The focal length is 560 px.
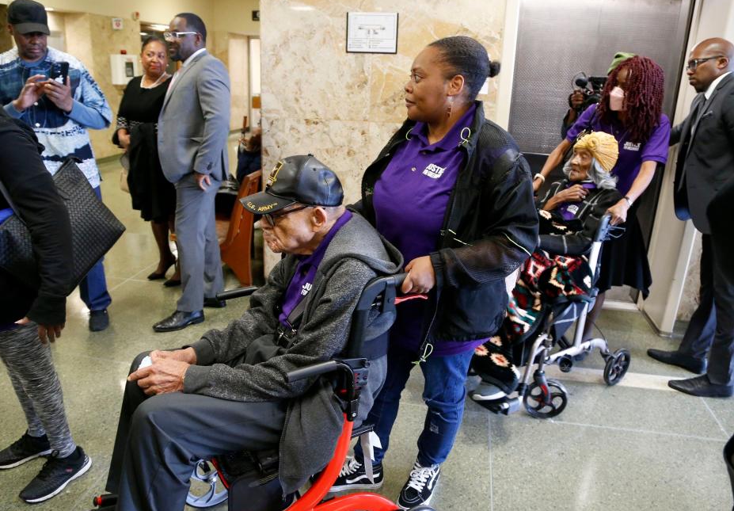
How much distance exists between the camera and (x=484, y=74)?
1775 millimetres

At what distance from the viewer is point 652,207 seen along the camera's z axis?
405 centimetres

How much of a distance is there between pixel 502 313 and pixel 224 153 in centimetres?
225

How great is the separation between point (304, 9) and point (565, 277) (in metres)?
2.38

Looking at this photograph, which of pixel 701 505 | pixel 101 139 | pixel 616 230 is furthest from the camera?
pixel 101 139

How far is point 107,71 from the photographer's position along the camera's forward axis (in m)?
9.08

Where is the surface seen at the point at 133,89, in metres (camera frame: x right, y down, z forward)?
(-1.62, -1.15, 3.88)

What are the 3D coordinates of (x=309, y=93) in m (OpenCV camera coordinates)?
(-0.39, -1.10, 3.78)

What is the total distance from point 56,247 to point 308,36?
245 cm

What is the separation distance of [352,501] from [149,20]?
35.5ft

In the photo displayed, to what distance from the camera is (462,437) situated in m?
2.64

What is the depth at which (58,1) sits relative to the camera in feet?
26.4

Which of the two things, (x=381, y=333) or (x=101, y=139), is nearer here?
(x=381, y=333)

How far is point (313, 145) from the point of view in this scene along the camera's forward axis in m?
3.88

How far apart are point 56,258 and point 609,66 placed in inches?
145

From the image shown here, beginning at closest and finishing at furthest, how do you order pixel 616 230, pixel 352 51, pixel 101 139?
pixel 616 230, pixel 352 51, pixel 101 139

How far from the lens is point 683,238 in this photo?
3.57 metres

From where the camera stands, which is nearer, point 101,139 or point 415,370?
point 415,370

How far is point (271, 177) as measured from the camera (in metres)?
1.69

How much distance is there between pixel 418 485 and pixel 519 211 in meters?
1.14

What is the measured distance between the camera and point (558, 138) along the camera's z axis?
4.12m

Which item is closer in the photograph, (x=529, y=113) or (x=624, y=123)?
(x=624, y=123)

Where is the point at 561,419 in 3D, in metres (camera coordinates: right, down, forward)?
(0.98, 0.82, 2.81)
